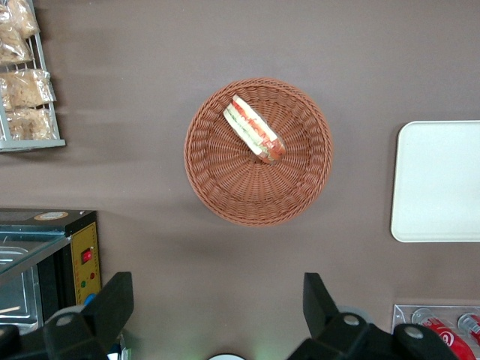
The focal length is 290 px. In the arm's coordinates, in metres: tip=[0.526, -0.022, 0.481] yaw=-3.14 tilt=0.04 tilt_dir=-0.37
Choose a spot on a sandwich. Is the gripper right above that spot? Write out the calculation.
Sandwich: at (255, 130)
Where the gripper would land: (243, 175)
Gap right in the picture ≈ 0.024 m
Gap up in the picture ≈ 0.093 m
Picture right, in the arm's axes = (cos(yaw), sin(yaw)) = (cos(-3.14), sin(-3.14)) = (-1.000, -0.002)
Picture up, in the arm's axes = (-sin(yaw), cos(yaw)) = (0.002, -1.000)
Move = gap right * picture right + gap up * picture up = 0.024 * (-1.000, -0.002) + 0.093 * (0.002, -1.000) = (-0.024, -0.093) m
New position = tip + move = (0.526, -0.022) + (-0.024, -0.093) = (0.502, -0.115) m
Distance to move = sqrt((-0.024)^2 + (-0.093)^2) = 0.096 m
Lined up (within 0.02 m)? 0.096 >= 0.02, so no
